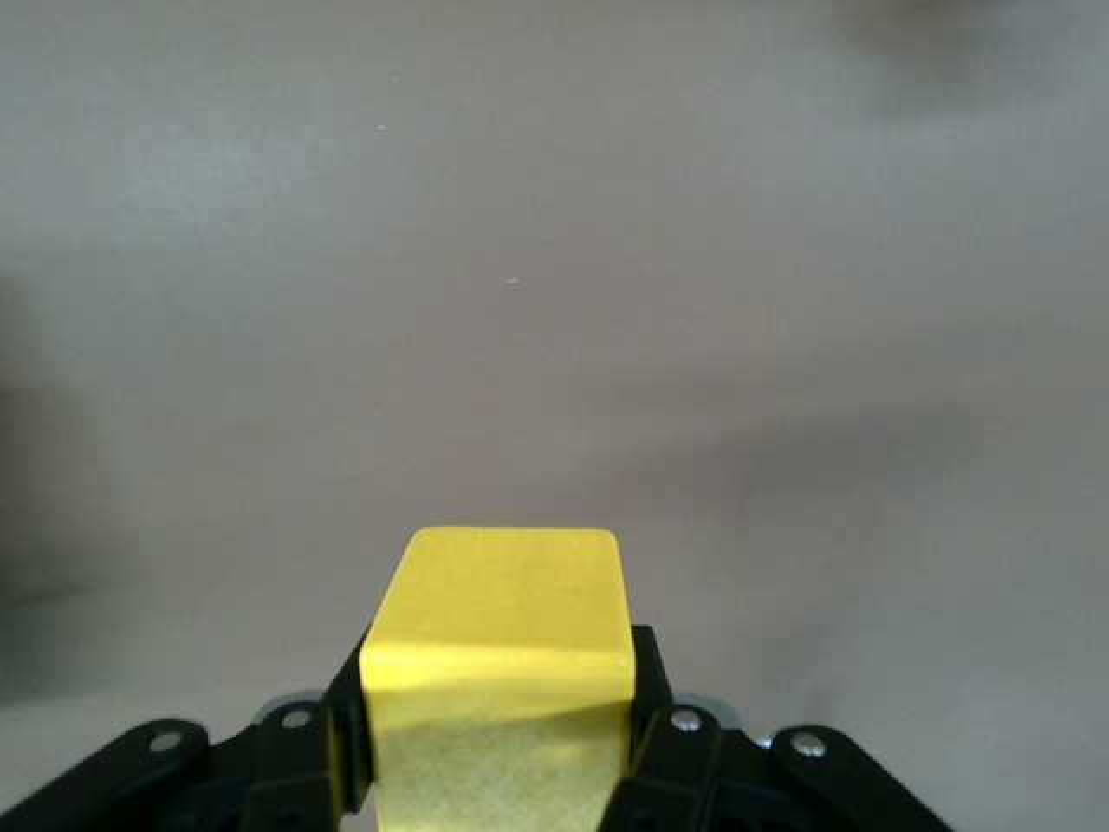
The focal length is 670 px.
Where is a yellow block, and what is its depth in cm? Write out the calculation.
Pixel: (498, 657)
Edge pixels: (363, 679), (633, 679)
Apparent size = 633 - 363 = 270 px
True size ≈ 4.8 cm
Distance from the camera = focal length × true size / apparent size = 670 × 4.8 / 270 = 11.9 cm
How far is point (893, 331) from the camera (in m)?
0.560
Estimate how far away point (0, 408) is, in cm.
50.8
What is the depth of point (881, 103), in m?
0.513
